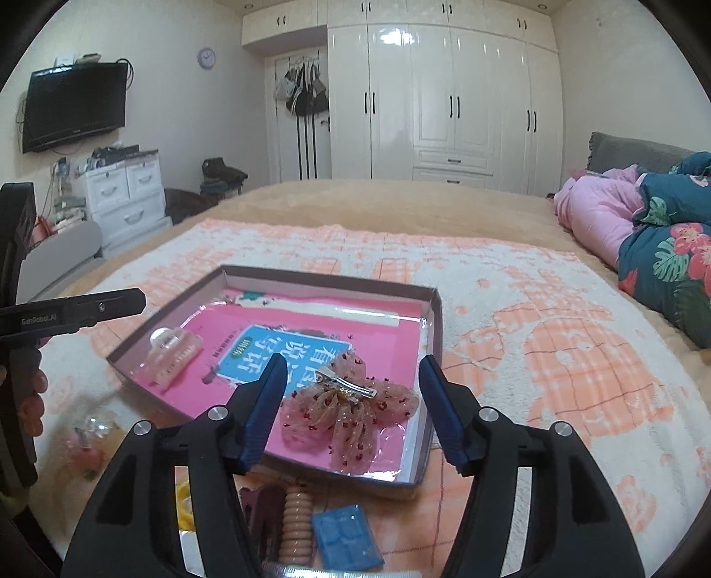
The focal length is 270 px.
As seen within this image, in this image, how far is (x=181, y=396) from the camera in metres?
0.207

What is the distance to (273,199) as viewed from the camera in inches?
41.47

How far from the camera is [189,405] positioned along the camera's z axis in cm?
19.9

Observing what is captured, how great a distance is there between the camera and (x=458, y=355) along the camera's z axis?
0.836 ft

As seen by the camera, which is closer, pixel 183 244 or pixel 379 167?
pixel 183 244

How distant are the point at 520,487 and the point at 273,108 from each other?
373.4 cm

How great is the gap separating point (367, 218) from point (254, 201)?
0.566 meters

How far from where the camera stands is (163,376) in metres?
0.209

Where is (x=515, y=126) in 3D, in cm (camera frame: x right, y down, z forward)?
(154.4, -157.1, 189.3)

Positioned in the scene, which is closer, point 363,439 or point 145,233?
point 363,439

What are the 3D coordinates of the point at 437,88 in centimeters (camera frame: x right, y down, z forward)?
(77.8, -188.9, 191.6)

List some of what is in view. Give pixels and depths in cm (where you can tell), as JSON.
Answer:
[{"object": "sheer pink bow clip", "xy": [350, 415], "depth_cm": 17.6}, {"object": "dark brown clip", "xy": [261, 515], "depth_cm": 10.9}, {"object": "tan bed cover", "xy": [400, 200]}, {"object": "rolled pink quilt", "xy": [600, 213]}]

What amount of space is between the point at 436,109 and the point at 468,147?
18.37 inches

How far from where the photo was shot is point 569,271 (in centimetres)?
42.3

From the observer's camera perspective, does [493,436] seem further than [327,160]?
No

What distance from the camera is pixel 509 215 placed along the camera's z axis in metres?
0.848

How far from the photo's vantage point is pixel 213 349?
0.267m

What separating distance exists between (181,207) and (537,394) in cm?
188.3
